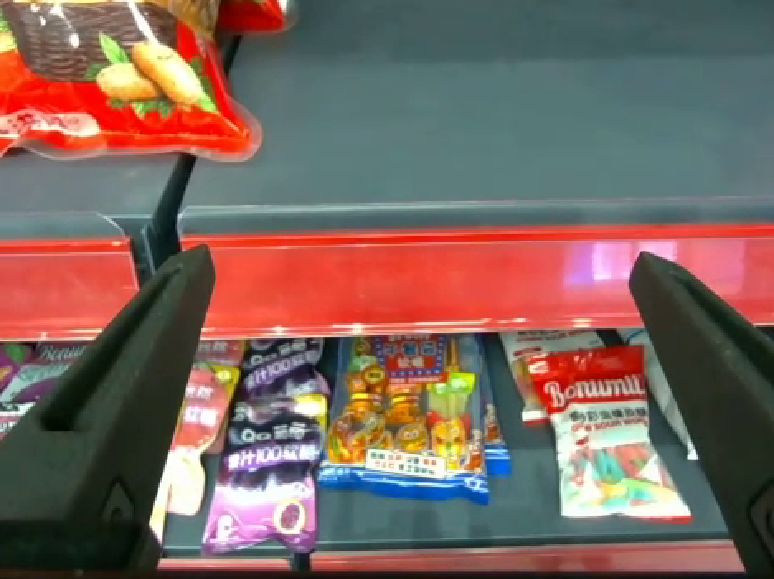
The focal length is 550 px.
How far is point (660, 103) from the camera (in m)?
0.222
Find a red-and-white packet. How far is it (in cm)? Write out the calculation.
Location: (589, 381)
Edge pixels: (587, 349), (626, 515)
Size in the image = sqrt((626 - 587)**2 + (515 - 349)**2) = 171 px
Physical size ~ 14.4 cm
Depth = focal length * physical size / size in the image = 550 * 14.4 / 171 = 46.3 cm
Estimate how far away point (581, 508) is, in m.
0.434
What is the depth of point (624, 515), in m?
0.433
